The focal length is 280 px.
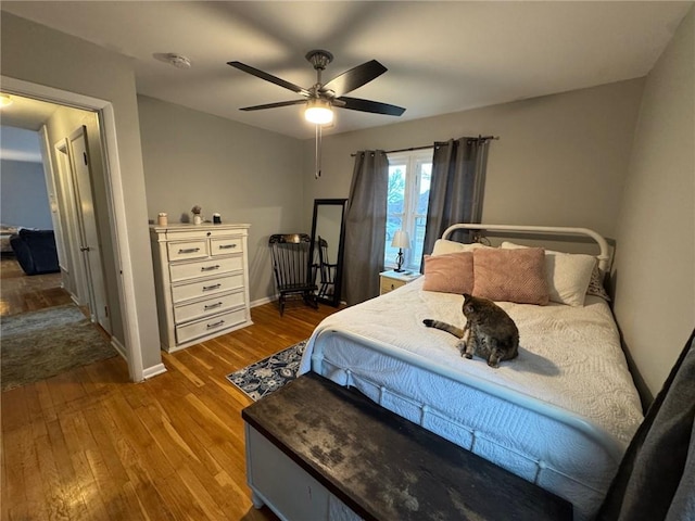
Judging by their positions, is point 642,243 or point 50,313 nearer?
point 642,243

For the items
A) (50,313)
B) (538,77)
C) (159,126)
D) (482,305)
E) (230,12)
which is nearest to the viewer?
(482,305)

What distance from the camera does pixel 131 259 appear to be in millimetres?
2045

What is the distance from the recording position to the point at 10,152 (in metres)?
5.85

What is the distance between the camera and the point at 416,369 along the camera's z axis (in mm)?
1145

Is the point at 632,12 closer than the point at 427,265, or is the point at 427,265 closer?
the point at 632,12

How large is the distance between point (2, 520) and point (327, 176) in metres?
3.75

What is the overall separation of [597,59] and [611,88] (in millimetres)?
502

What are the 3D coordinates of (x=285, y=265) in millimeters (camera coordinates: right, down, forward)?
(-912, 71, 4055)

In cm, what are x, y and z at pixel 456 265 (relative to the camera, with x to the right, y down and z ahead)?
(84, 4, 213)

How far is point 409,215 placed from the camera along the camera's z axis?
3.31m

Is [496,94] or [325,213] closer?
[496,94]

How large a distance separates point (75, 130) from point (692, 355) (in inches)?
158

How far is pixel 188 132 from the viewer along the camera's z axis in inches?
114

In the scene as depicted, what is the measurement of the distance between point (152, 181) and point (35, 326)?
2.10 meters

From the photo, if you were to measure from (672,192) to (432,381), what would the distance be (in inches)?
54.6

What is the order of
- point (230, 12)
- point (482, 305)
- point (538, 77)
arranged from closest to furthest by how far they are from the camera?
point (482, 305) → point (230, 12) → point (538, 77)

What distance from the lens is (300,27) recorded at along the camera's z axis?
1.53 metres

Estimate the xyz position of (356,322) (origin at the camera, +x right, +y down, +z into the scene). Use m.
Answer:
(0.05, 0.33, 1.48)

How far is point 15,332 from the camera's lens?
2.84 meters

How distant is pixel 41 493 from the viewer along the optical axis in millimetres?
1329

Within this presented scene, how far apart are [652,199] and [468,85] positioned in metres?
1.44

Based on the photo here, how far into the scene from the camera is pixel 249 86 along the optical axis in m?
2.29
